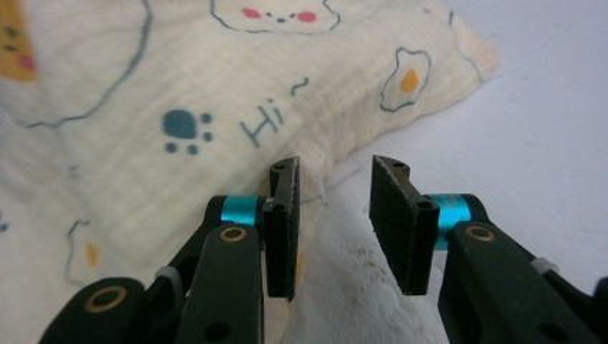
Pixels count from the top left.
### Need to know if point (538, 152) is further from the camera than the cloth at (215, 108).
Yes.

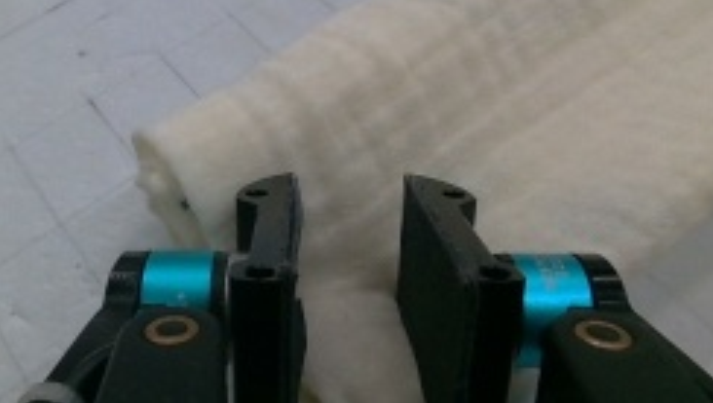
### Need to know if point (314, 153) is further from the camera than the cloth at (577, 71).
No.

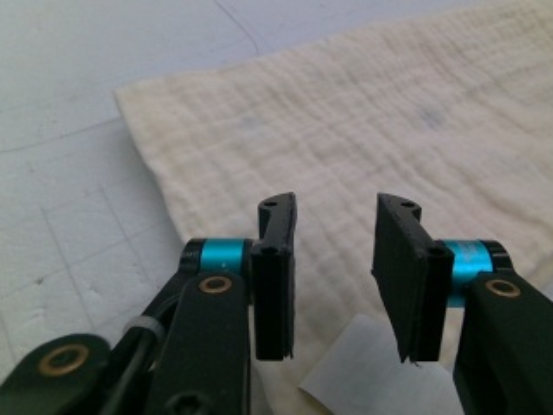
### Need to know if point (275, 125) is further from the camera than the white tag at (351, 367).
Yes.

